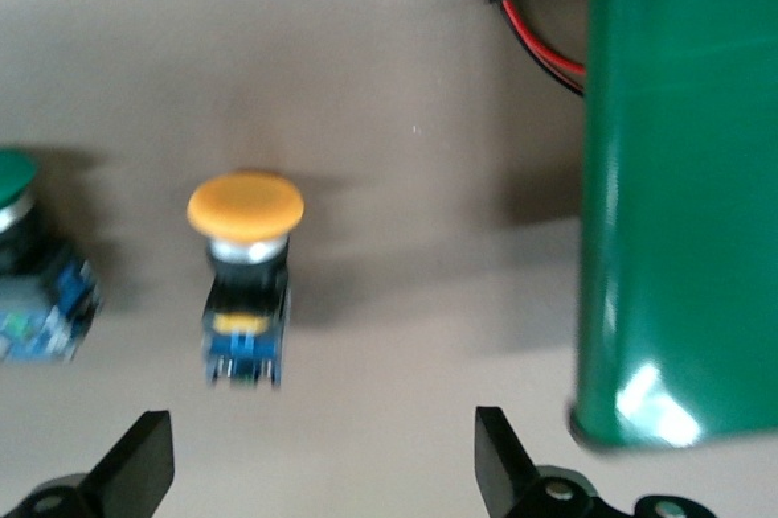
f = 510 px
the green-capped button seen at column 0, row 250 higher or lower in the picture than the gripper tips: higher
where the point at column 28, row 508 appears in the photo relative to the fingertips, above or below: below
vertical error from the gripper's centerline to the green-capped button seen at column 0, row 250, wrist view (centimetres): up by 5.3
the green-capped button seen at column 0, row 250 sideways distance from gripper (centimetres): left by 11.3
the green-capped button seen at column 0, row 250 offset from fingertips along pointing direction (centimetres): 1.5
